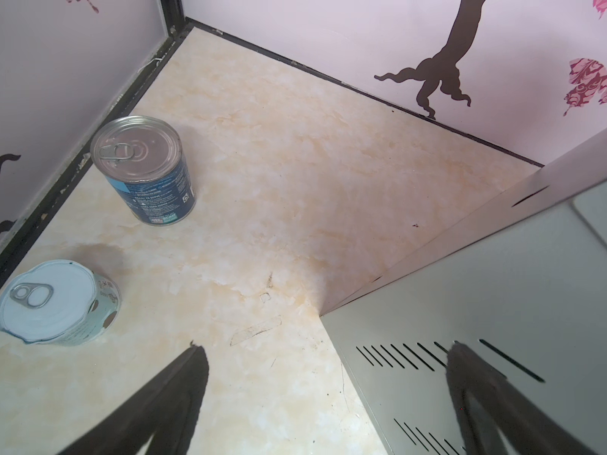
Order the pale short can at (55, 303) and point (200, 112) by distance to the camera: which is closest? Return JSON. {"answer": "pale short can at (55, 303)"}
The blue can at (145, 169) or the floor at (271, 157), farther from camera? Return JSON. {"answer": "floor"}
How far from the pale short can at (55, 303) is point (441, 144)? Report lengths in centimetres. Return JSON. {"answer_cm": 69.9}
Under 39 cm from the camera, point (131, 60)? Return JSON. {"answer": false}
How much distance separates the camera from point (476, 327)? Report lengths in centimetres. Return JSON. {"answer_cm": 13.2}
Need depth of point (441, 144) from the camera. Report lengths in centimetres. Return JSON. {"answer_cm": 58.2}
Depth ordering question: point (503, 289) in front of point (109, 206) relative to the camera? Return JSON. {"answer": true}
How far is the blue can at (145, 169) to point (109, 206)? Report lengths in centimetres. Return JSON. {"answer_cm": 13.0}
